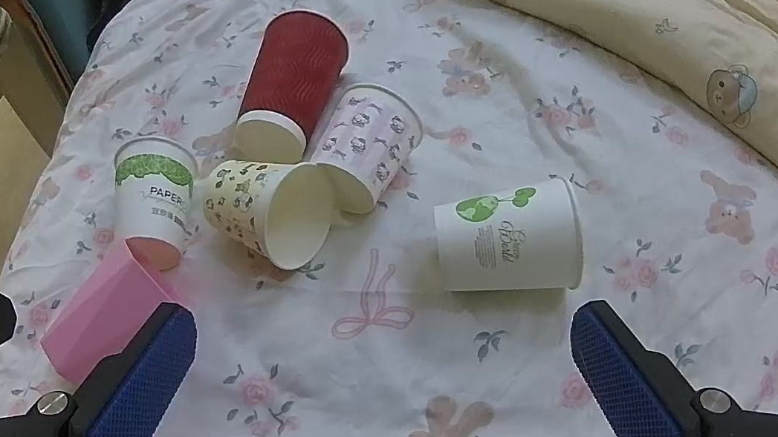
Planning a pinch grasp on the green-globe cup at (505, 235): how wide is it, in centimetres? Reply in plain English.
To fit around the green-globe cup at (505, 235), the fingers should spread 5.8 cm.

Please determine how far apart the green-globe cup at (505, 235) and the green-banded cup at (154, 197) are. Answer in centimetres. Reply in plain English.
The distance from the green-globe cup at (505, 235) to the green-banded cup at (154, 197) is 23.9 cm.

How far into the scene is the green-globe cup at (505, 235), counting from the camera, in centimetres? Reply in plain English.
Along the camera's viewing axis, the green-globe cup at (505, 235) is 24.6 cm out.

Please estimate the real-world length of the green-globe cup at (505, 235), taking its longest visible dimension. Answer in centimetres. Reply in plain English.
Lengthwise, the green-globe cup at (505, 235) comes in at around 8.2 cm.

